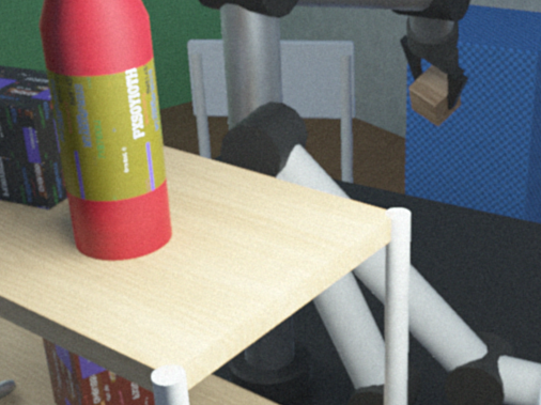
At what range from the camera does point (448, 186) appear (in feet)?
7.819

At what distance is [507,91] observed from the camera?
7.179 feet

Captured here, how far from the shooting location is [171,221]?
59.9 cm

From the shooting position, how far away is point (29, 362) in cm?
82.1

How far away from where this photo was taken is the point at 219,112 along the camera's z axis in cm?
240.5

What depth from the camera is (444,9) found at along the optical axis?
1130 mm

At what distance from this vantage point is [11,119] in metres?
0.603

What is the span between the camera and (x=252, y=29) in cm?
92.2
